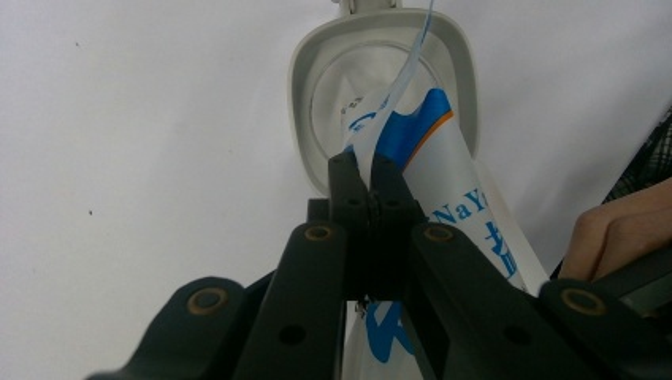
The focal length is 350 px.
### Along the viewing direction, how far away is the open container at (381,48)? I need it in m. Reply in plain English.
Looks like 0.151 metres.

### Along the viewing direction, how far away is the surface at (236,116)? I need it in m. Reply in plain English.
Looks like 0.235 metres.

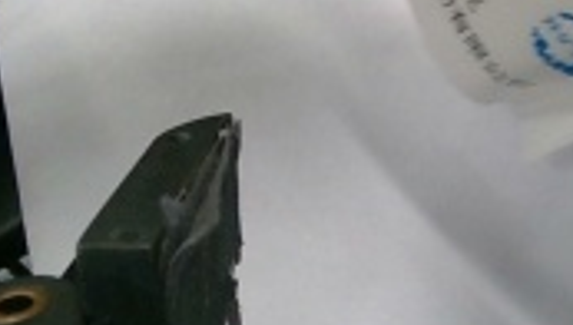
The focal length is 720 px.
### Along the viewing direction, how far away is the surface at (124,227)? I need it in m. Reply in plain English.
Looks like 0.073 metres.

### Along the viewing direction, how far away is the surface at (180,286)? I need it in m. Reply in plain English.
Looks like 0.074 metres.

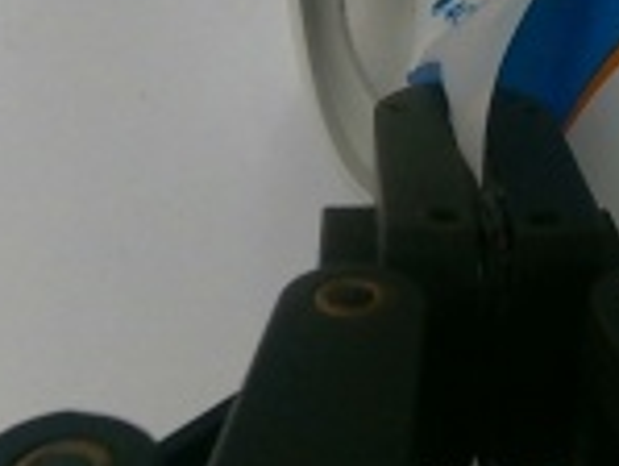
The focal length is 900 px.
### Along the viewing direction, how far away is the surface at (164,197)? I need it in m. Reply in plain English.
Looks like 0.258 metres.

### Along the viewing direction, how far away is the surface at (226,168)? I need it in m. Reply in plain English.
Looks like 0.254 metres.

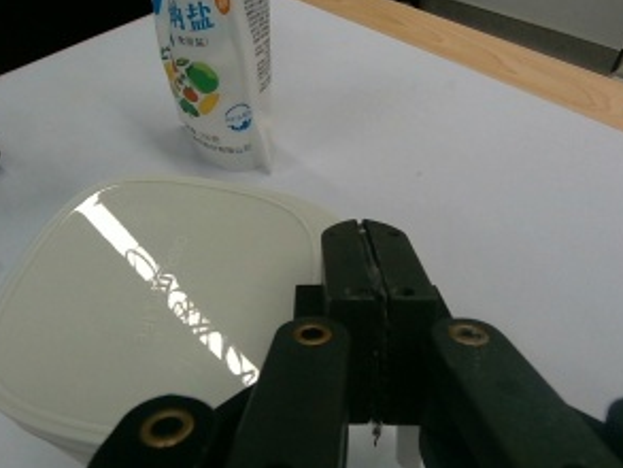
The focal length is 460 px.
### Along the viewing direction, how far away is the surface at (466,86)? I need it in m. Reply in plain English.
Looks like 0.367 metres.

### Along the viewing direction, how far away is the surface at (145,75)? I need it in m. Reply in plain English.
Looks like 0.404 metres.

